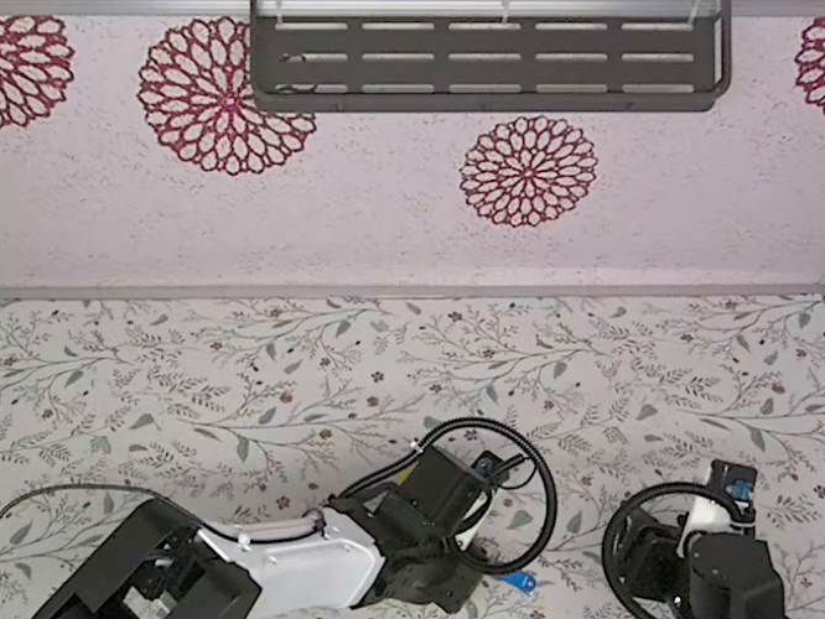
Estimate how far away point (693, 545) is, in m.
0.71
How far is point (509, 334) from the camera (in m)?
1.20
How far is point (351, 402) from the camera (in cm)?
112.8
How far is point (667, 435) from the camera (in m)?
1.10
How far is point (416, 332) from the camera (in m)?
1.20
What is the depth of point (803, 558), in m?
0.99
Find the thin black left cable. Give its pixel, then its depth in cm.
(25, 508), 102.9 cm
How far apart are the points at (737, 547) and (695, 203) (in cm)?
61.0
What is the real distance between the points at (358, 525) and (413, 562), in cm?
6.5
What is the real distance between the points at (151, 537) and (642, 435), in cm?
71.8
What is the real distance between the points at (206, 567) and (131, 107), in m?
0.69
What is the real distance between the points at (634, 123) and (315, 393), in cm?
50.0
